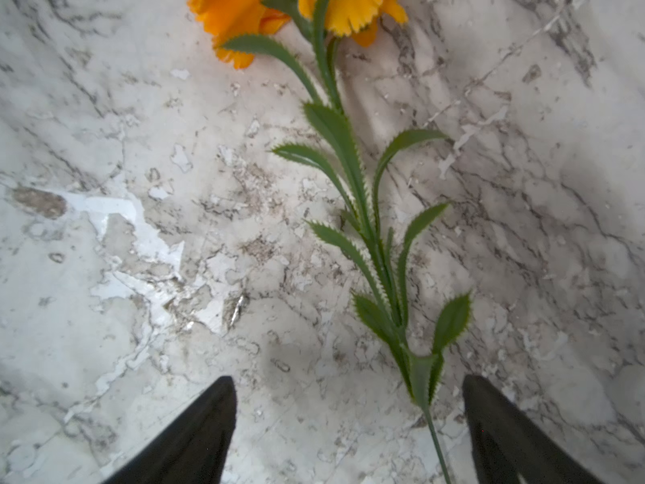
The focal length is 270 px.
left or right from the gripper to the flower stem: Right.
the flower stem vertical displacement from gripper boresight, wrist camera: 38 millimetres down.
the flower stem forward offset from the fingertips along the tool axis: 17 millimetres.
